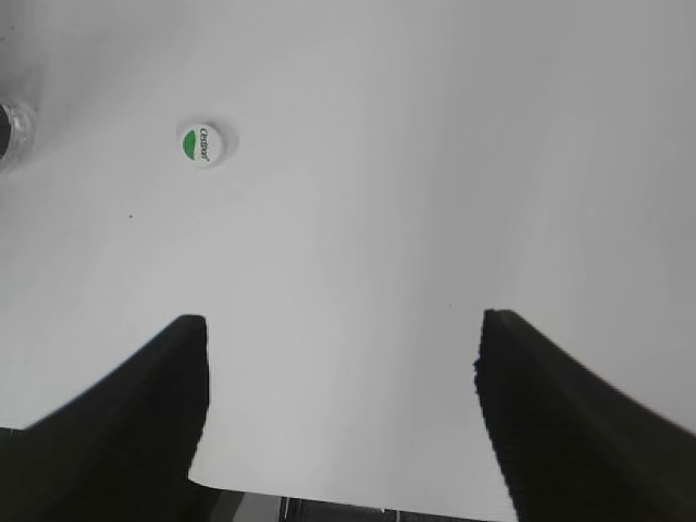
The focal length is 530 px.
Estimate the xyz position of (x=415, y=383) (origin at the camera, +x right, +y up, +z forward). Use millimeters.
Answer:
(48, -105, 393)

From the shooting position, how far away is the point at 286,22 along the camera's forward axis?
39.3 cm

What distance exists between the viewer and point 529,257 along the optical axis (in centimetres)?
39.1

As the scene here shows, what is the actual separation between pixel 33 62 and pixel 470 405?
0.41m

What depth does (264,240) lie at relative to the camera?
1.293 feet

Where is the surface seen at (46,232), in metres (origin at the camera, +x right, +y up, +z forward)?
(-0.224, 0.007, 0.396)

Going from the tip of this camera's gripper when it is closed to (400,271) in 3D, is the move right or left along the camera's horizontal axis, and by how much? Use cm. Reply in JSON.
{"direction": "right", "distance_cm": 3.8}

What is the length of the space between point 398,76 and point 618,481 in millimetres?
359

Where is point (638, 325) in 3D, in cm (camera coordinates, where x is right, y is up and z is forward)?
(20.9, -6.1, 39.1)

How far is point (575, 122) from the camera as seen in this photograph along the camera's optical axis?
0.39 metres

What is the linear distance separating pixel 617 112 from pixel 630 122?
0.039 ft

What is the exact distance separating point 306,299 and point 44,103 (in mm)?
240

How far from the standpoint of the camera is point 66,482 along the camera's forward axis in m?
0.06

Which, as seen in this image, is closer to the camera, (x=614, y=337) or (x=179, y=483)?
(x=179, y=483)

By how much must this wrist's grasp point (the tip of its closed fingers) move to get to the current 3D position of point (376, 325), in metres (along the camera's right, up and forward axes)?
(0.021, -0.037, 0.272)

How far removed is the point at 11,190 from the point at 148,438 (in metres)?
0.38

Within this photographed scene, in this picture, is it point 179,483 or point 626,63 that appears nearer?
point 179,483

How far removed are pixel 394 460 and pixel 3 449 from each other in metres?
0.36

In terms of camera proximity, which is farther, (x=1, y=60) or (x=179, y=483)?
(x=1, y=60)

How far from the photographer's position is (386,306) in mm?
393

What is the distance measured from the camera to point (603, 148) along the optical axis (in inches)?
15.36

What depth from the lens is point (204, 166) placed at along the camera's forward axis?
395 mm

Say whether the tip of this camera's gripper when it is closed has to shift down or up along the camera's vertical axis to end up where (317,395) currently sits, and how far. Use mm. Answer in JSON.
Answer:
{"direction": "down", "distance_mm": 88}

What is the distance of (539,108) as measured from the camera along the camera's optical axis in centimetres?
39.1

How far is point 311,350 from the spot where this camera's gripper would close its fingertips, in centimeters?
28.0
